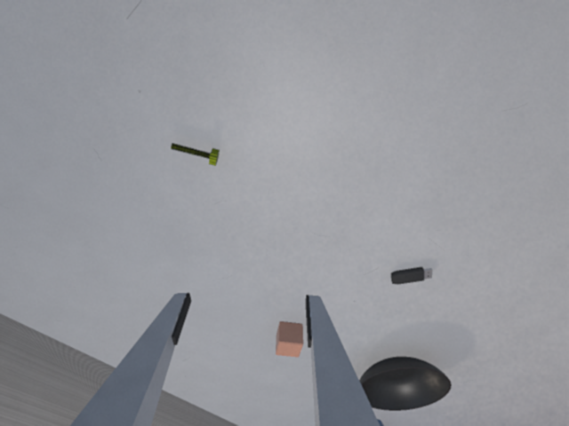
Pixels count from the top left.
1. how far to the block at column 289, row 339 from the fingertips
28.8 centimeters
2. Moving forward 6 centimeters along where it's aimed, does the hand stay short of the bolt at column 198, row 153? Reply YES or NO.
YES
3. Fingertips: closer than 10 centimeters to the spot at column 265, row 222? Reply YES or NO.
NO
